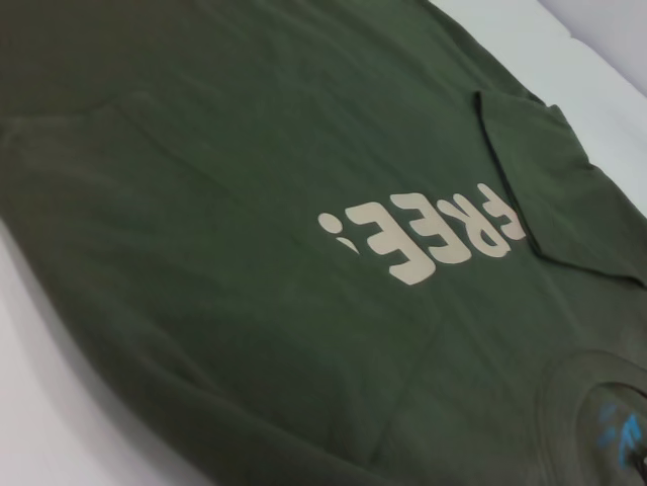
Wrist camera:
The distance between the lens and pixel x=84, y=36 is 12.7 in.
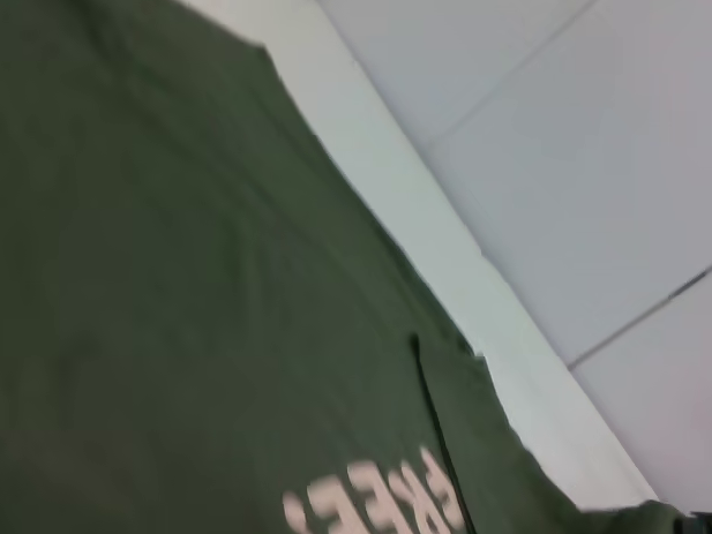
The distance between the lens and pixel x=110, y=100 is 17.6 in.
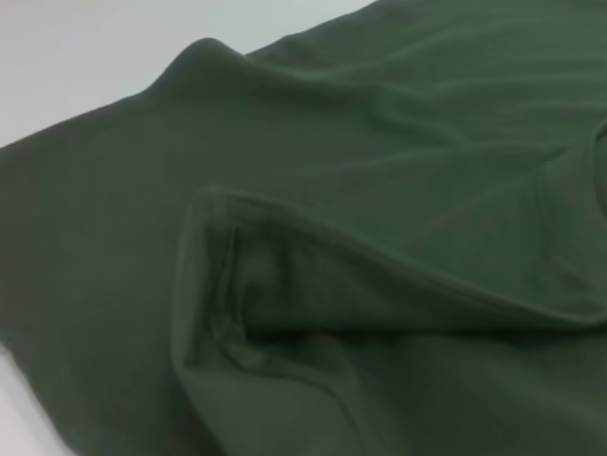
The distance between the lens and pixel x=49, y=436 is 11.2 in.
